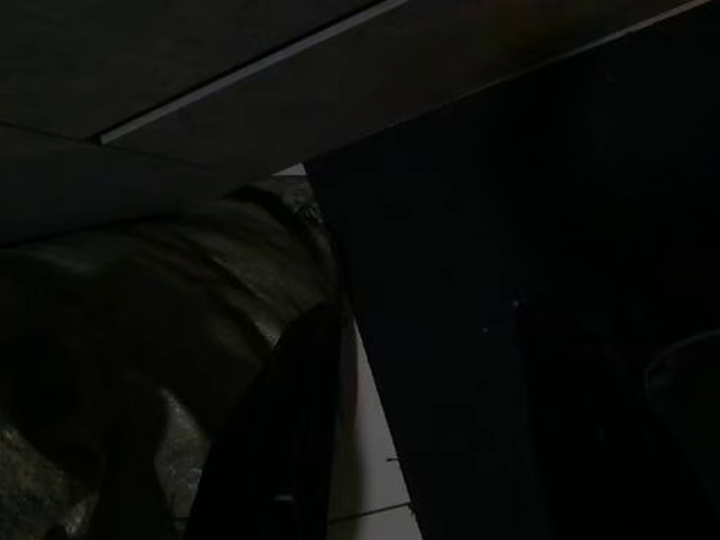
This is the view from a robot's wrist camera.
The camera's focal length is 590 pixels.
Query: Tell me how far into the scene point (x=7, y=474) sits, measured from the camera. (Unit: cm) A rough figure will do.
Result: 32
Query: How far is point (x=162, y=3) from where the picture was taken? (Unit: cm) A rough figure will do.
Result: 23
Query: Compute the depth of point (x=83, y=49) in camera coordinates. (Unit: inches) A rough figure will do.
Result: 10
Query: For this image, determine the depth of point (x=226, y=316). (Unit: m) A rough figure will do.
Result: 0.53
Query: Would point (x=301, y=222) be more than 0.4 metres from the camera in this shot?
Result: yes
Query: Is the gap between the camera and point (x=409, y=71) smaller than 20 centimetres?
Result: no
